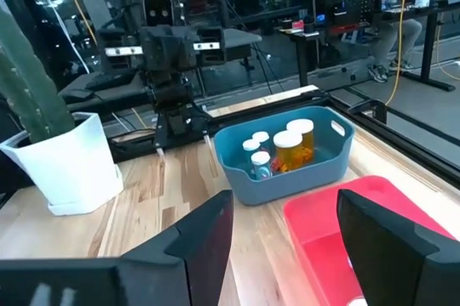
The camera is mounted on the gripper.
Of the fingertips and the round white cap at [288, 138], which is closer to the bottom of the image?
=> The fingertips are closer to the bottom edge than the round white cap at [288, 138].
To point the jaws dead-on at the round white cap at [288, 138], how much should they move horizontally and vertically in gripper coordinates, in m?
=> It's 0.028 m right and 0.077 m down in the gripper's frame.
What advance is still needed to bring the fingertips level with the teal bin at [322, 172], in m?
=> 0.276 m.
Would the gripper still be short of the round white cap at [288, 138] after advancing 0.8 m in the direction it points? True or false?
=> False
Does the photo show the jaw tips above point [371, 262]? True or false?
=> True.
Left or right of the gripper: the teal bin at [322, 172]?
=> Should be right.
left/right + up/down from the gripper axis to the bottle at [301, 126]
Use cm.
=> To center the bottle at [301, 126] on the tool axis, the gripper moves 5.4 cm right and 6.6 cm down.
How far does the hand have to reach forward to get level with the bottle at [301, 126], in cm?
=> 36.2 cm in the pointing direction.
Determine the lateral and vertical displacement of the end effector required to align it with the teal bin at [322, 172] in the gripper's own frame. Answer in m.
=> To line the gripper up with the teal bin at [322, 172] in its own frame, it should move 0.075 m right and 0.115 m down.
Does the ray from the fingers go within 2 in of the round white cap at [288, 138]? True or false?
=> False
